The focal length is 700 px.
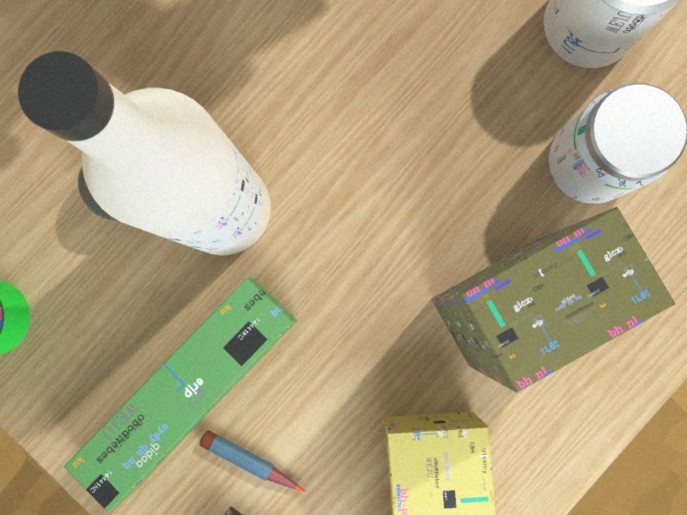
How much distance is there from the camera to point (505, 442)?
0.539 m

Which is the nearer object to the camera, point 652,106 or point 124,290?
point 652,106

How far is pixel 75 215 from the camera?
1.846 feet

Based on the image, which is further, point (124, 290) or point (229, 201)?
point (124, 290)

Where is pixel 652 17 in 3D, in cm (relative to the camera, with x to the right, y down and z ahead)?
(20.3, -15.7, 46.1)

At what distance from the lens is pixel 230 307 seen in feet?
1.689

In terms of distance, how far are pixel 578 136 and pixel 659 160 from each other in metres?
0.054

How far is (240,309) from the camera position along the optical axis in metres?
0.514

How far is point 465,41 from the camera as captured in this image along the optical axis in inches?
22.17

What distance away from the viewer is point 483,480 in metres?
0.469

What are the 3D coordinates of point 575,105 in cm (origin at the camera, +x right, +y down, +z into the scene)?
(18.4, -12.1, 55.6)

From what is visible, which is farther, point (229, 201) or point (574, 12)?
point (574, 12)

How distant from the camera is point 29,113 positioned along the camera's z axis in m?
0.259

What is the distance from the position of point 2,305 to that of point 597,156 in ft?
1.421

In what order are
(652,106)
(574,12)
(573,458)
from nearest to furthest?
(652,106), (574,12), (573,458)

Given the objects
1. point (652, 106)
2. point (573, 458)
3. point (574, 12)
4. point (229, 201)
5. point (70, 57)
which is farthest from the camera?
point (573, 458)

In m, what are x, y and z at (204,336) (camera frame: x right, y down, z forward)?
(-0.101, 0.058, 0.514)

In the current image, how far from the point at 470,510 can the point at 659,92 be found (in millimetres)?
300

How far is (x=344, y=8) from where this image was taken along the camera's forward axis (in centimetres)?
56.8

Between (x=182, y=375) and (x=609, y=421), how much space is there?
324mm

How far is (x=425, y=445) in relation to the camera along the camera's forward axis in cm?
47.1

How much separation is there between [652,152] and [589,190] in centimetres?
6.2

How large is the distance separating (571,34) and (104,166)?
0.360 m
